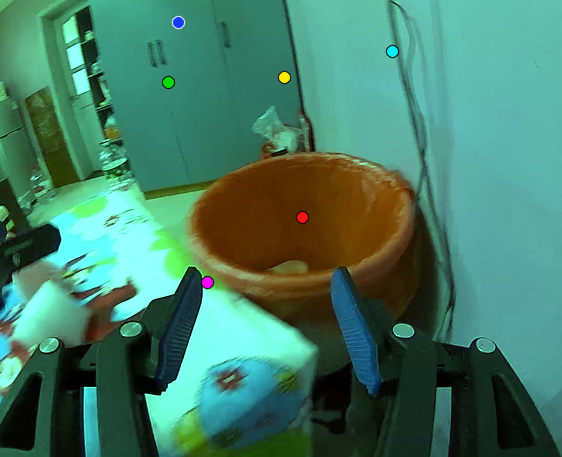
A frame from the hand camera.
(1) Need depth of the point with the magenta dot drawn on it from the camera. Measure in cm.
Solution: 28.5cm
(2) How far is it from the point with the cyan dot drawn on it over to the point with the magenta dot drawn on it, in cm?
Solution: 33.7cm
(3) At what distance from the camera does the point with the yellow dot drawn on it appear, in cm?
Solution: 152.7cm
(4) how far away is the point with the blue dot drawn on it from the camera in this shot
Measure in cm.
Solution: 128.1cm
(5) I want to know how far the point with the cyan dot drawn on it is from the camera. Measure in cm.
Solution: 28.0cm
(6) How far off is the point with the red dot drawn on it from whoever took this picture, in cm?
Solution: 46.8cm
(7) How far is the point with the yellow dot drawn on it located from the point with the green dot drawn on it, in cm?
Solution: 70.1cm
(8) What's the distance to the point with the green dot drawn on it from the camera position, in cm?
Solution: 148.4cm
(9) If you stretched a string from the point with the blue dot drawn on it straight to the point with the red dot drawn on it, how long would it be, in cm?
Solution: 154.9cm
